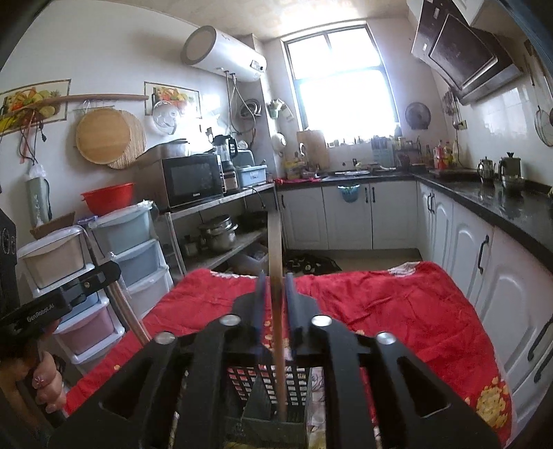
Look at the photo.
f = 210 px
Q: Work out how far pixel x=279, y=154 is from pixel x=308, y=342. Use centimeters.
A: roughly 228.5 centimeters
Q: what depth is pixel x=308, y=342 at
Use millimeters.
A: roughly 80 millimeters
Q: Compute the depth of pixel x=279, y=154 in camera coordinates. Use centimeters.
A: roughly 220.5 centimeters
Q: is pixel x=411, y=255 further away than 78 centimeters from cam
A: yes
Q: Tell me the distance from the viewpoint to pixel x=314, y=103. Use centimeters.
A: roughly 211.2 centimeters
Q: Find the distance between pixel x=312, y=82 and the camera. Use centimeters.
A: roughly 204.3 centimeters
